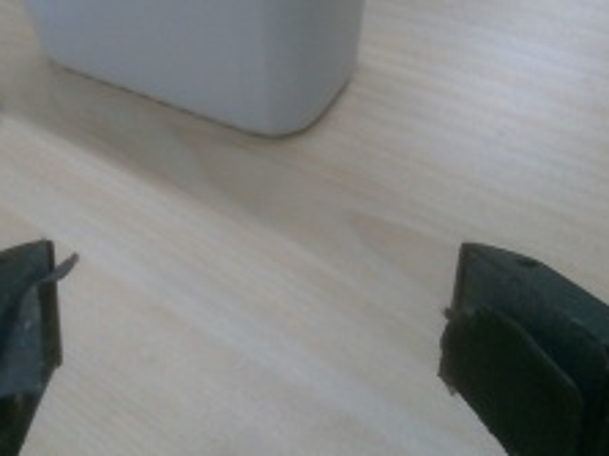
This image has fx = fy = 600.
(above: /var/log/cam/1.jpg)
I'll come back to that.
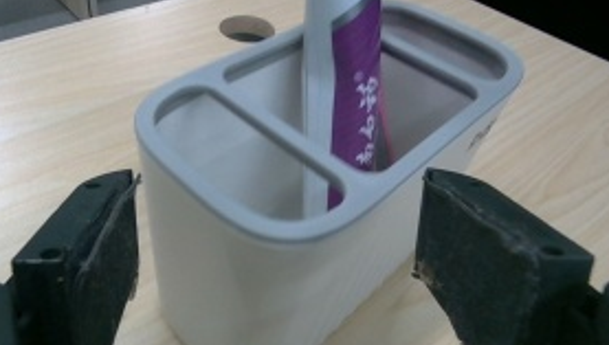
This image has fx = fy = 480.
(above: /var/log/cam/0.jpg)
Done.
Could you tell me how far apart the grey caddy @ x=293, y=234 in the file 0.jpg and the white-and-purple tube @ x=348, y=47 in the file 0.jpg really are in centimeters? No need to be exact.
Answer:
Approx. 9 cm.
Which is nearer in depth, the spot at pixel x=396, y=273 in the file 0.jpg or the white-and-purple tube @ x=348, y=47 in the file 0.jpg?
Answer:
The white-and-purple tube @ x=348, y=47 in the file 0.jpg.
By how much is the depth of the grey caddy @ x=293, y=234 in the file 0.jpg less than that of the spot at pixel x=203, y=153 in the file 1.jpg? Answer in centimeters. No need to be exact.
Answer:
11 cm.
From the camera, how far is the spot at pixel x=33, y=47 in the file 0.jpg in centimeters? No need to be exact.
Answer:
Approx. 35 cm.
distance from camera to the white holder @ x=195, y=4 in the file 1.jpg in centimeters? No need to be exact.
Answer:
Approx. 20 cm.
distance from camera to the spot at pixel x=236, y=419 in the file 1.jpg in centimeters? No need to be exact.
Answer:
Approx. 17 cm.
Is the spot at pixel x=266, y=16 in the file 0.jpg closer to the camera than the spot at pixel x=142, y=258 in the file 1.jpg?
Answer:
No.
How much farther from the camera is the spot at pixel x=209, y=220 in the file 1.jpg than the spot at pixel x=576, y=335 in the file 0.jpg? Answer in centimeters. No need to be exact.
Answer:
14 cm.
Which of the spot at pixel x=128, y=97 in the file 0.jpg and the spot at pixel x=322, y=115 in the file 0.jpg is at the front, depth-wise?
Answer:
The spot at pixel x=322, y=115 in the file 0.jpg.
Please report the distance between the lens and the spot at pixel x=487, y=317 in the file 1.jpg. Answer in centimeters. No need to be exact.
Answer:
Approx. 9 cm.
